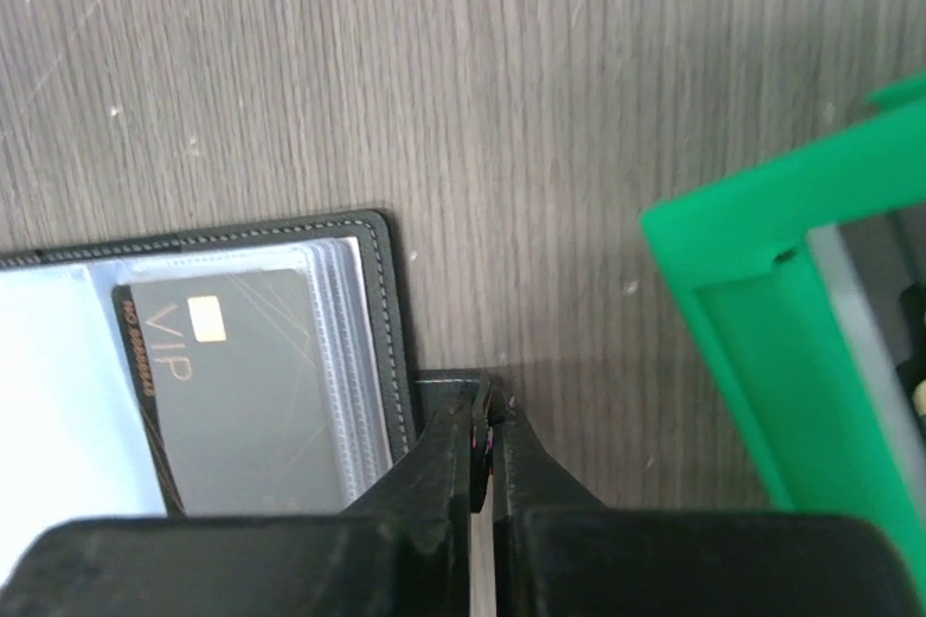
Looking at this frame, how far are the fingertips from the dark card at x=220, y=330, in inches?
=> roughly 2.8 in
